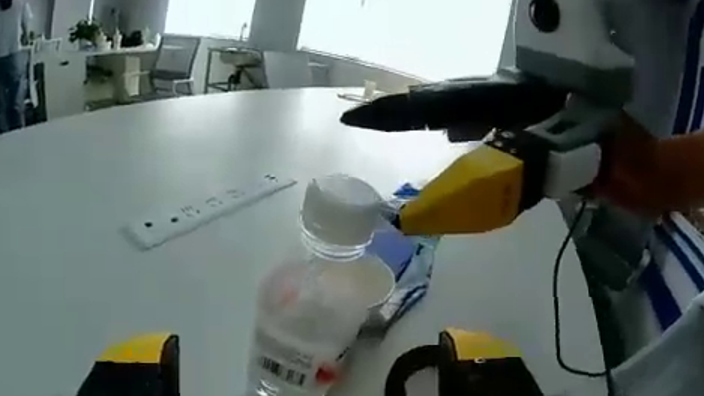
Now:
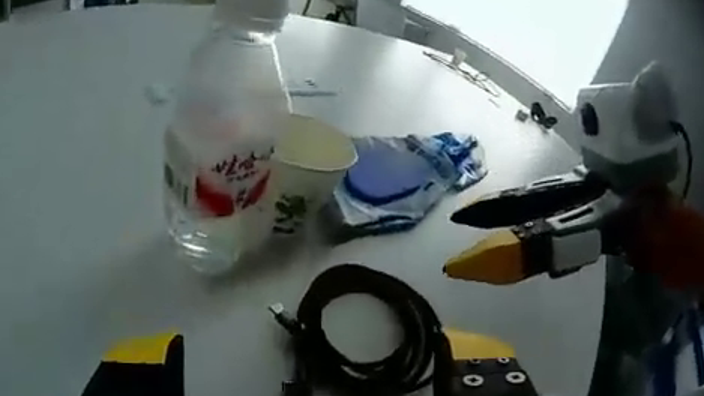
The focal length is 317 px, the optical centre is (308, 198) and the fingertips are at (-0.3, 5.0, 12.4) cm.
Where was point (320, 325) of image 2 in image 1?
out of view
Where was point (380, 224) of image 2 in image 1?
[404, 305]
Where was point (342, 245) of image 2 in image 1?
[385, 339]
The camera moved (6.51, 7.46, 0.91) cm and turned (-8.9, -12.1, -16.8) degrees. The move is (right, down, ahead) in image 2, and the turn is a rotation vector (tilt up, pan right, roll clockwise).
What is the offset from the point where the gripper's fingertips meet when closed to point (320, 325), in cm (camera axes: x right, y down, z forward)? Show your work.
Same point in image 1: out of view, so can't triangulate
Depth ≈ 18.6 cm
Right of the camera ≈ 0.7 cm
Down from the camera ≈ 7.9 cm
Offset = (right, down, depth) - fingertips = (0.7, 7.9, 18.6) - (-0.3, 5.0, 12.4) = (1.0, 2.9, 6.2) cm
Is that point where the fingertips would close? no
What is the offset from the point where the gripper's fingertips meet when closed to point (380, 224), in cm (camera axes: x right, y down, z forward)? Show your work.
Same point in image 1: (404, 305)
Lens distortion: too large to triangulate
Depth ≈ 28.7 cm
Right of the camera = (x - centre x) · depth / focal length = (380 - 308) · 28.7 / 317 = 6.5 cm
Down from the camera = (y - centre y) · depth / focal length = (224 - 198) · 28.7 / 317 = 2.4 cm
Offset = (right, down, depth) - fingertips = (6.5, 2.4, 28.7) - (-0.3, 5.0, 12.4) = (6.8, -2.6, 16.3) cm
Is that point where the fingertips would close? no
